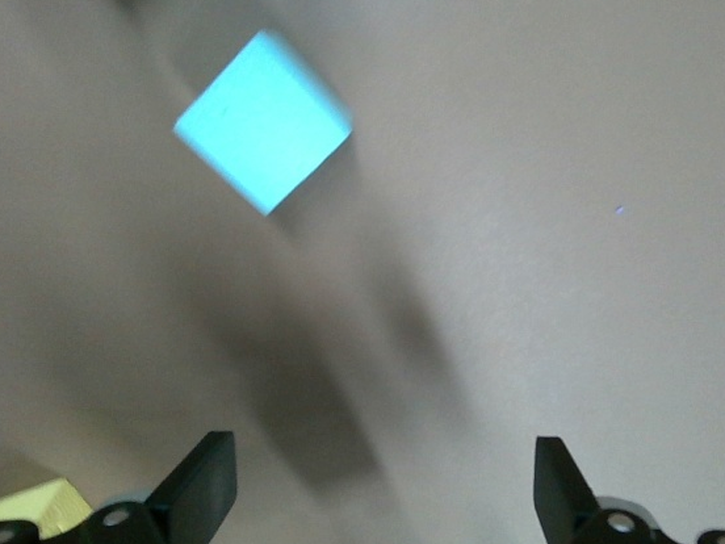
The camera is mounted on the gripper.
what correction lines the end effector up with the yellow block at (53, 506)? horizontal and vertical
0.254 m left, 0.127 m down

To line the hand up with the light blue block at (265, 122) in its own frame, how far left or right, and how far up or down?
0.061 m left, 0.124 m up

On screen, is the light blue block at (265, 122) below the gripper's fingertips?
No

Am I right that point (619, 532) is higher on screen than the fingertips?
No

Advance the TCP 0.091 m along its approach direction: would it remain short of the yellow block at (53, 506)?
Yes

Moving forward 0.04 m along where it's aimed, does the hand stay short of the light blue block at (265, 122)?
Yes

